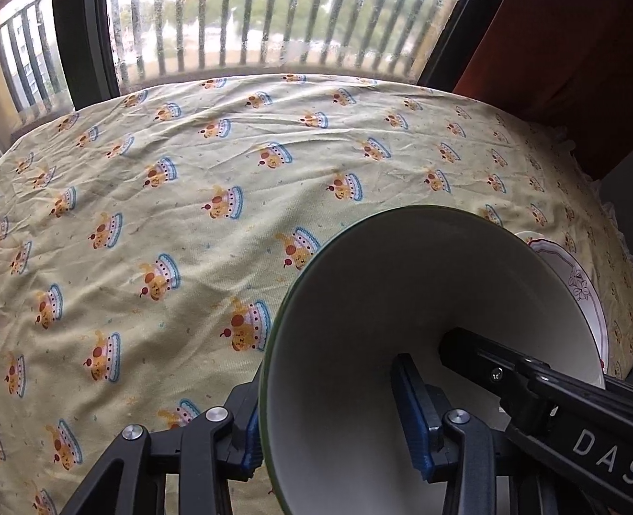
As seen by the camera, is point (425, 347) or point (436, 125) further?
point (436, 125)

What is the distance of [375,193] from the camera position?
289mm

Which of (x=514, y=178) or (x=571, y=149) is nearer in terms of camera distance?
(x=514, y=178)

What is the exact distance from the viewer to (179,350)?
0.602 ft

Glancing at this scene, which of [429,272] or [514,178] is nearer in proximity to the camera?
[429,272]

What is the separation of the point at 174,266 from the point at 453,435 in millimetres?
213

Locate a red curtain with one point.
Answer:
(598,43)

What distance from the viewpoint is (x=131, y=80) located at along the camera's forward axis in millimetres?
1450

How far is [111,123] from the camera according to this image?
28.6cm

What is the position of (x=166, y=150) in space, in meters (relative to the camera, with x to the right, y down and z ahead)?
(-0.160, -0.116, 0.271)

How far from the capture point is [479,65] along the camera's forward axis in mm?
445

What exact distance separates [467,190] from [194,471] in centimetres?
37.1

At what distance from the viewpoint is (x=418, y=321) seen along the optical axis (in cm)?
12.1

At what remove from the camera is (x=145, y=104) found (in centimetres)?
30.7

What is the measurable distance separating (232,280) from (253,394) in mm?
139

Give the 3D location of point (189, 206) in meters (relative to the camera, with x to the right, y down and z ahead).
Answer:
(-0.112, -0.046, 0.242)

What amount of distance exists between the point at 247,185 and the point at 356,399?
0.715ft

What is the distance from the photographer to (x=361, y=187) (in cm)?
29.0
